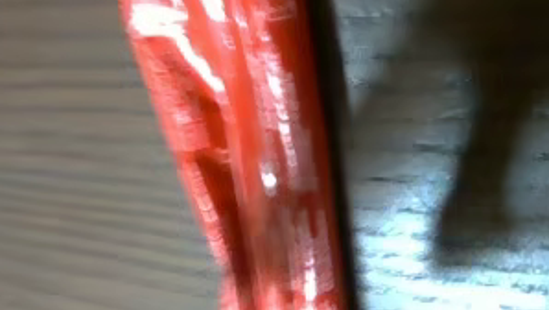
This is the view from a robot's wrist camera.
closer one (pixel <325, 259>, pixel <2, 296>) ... pixel <325, 259>
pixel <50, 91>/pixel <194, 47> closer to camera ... pixel <194, 47>
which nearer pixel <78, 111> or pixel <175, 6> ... pixel <175, 6>
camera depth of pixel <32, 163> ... 13 cm
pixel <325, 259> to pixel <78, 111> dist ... 6 cm
